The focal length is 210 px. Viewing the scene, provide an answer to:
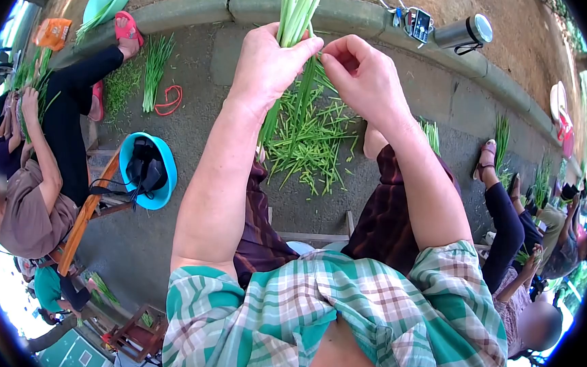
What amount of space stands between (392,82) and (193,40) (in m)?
0.797

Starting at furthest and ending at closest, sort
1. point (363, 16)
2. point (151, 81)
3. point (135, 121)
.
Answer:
1. point (135, 121)
2. point (151, 81)
3. point (363, 16)

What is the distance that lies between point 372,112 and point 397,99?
3.2 centimetres

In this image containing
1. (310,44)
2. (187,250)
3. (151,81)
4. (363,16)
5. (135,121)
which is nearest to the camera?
(310,44)

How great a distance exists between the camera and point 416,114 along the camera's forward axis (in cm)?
69.8

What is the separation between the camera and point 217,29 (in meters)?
0.598

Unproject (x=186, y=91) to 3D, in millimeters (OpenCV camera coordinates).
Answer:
(-421, -353, 685)

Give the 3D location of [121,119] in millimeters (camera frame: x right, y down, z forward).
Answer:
(-840, -293, 728)

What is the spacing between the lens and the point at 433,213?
0.740 feet

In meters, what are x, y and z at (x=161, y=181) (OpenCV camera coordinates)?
(-0.554, 0.000, 0.758)

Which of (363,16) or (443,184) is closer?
(443,184)

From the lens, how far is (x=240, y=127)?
0.193 m

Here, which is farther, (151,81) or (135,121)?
(135,121)

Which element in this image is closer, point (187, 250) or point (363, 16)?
point (187, 250)

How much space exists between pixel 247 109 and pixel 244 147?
1.77 inches

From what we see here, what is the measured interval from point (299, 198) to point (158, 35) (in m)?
0.940

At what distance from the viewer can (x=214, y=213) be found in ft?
0.730

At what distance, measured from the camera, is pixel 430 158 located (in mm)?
205

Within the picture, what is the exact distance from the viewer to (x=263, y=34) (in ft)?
0.579

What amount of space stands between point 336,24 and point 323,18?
5.2cm

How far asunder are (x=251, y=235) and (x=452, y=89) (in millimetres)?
953

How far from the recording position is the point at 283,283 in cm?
25.7

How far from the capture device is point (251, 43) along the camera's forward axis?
17.6 centimetres
